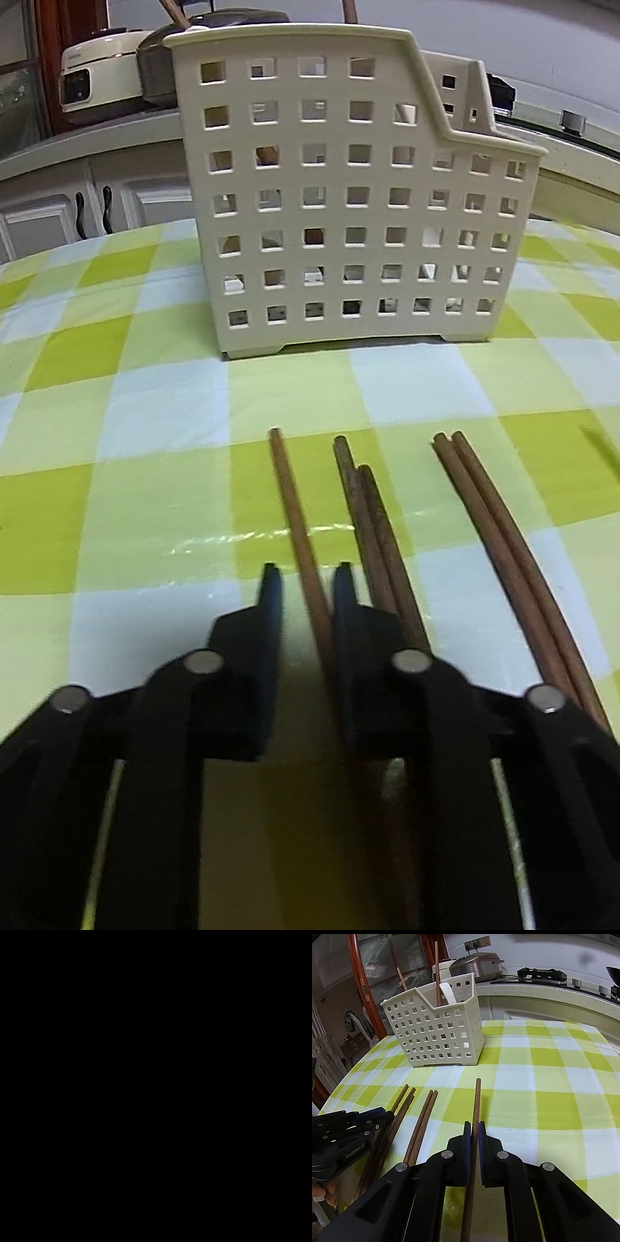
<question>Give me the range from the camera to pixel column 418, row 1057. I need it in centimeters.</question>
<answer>26.9 centimetres</answer>
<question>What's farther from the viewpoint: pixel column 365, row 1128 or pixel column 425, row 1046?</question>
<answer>pixel column 425, row 1046</answer>
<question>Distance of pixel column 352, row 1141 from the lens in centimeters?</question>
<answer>9.9 centimetres</answer>
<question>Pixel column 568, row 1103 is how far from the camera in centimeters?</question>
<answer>15.1 centimetres</answer>
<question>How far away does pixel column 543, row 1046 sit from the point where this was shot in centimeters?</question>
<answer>25.1 centimetres</answer>
